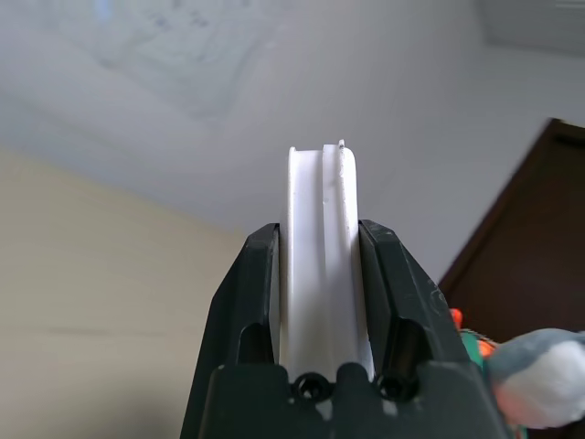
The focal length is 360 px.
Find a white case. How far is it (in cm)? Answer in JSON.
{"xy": [321, 266], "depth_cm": 10.3}
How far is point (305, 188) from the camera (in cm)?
11.2
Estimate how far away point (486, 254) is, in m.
2.180
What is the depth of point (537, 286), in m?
2.002
